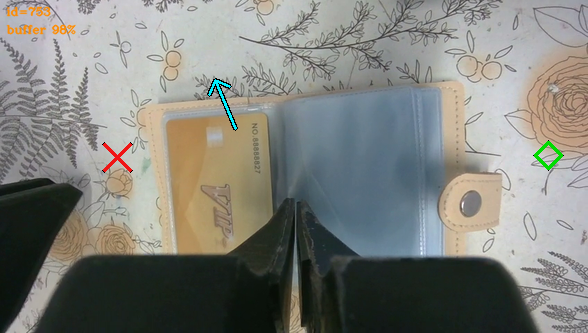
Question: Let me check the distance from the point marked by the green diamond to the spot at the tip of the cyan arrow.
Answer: The distance is about 6.5 in.

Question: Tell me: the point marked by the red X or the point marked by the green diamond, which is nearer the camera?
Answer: That's the point marked by the green diamond.

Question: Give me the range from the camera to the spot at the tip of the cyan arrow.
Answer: Depth: 6.3 in.

